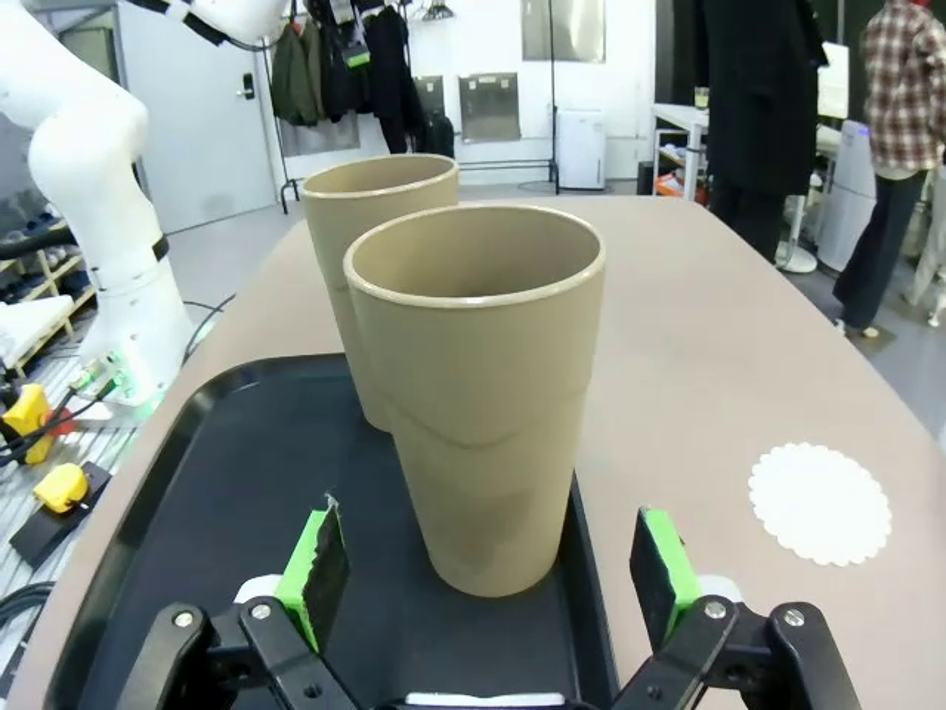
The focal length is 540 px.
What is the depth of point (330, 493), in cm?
28.8
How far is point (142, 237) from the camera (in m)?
0.543
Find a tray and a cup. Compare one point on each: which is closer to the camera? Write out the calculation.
Tray: at (274, 435), depth ≈ 33.9 cm
Cup: at (481, 425), depth ≈ 16.2 cm
Compare the depths: 16.2 < 33.9
Closer: cup
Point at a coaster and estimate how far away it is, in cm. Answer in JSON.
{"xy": [816, 499], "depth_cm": 26.4}
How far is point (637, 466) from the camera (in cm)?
30.3
